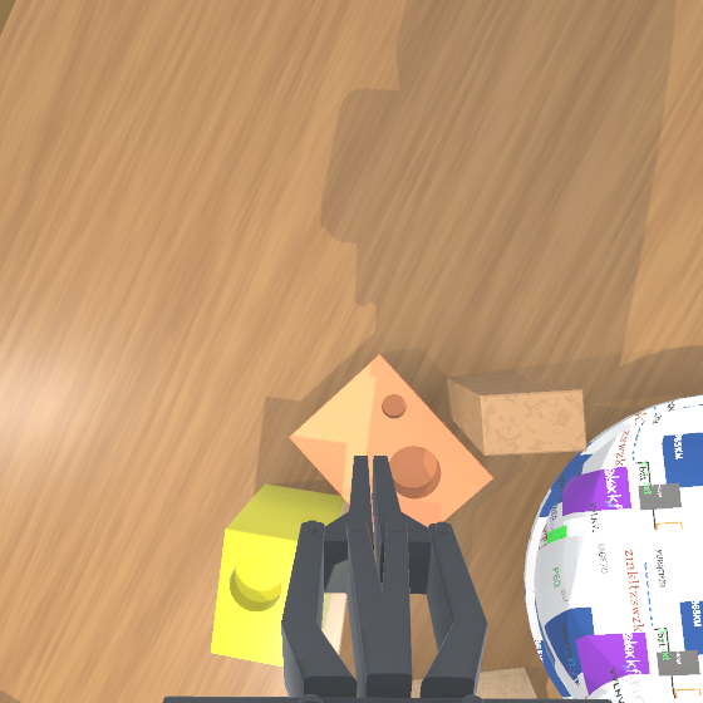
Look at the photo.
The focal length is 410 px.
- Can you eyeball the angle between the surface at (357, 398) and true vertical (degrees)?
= 90
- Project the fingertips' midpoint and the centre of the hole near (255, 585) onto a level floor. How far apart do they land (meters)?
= 0.080
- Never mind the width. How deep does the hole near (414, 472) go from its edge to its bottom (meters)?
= 0.018
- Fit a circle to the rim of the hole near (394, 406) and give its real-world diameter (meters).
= 0.014
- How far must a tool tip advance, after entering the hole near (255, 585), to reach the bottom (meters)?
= 0.008
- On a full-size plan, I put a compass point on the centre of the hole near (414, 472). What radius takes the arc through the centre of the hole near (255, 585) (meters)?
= 0.089
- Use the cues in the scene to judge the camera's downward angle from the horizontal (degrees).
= 85
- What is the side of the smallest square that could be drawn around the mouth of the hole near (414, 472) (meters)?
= 0.031
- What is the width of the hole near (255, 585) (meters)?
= 0.026
